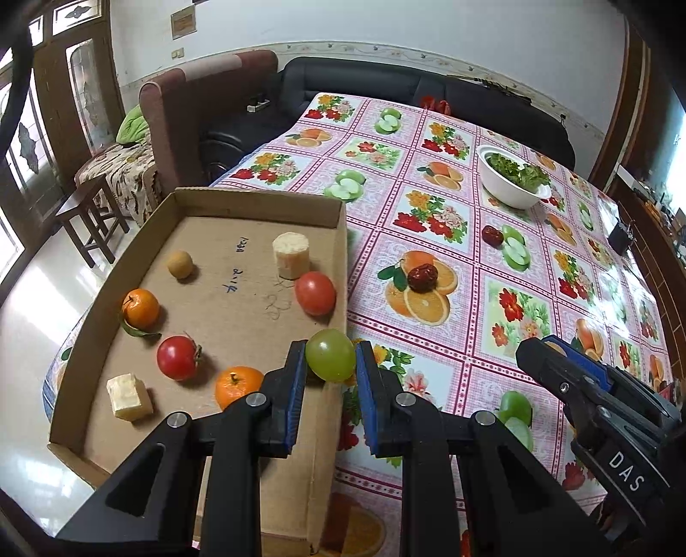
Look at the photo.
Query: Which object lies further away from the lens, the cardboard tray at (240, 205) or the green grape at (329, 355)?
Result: cardboard tray
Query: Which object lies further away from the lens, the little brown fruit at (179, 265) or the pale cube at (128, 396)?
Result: little brown fruit
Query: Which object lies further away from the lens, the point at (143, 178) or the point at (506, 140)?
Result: point at (143, 178)
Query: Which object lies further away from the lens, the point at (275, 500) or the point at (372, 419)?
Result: point at (275, 500)
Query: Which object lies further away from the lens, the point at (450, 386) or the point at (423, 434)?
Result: point at (450, 386)
